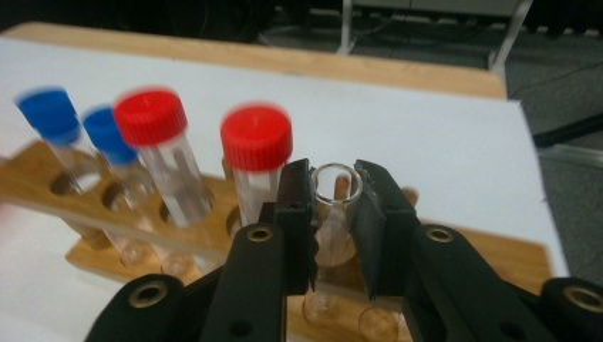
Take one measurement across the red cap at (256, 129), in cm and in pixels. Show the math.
Real span ≈ 1.7 cm
Opposite edges: (256, 104), (256, 170)
Span in pixels = 170 − 104 = 66 px
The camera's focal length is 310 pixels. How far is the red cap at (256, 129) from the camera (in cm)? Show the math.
Distance from the camera = focal length × real span / span in pixels = 310 × 1.7 / 66 = 8.0 cm
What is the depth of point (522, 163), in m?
0.248
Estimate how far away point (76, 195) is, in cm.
13.4
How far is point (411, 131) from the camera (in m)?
0.281
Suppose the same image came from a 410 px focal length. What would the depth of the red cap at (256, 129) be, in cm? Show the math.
Distance from the camera = focal length × real span / span in pixels = 410 × 1.7 / 66 = 10.6 cm
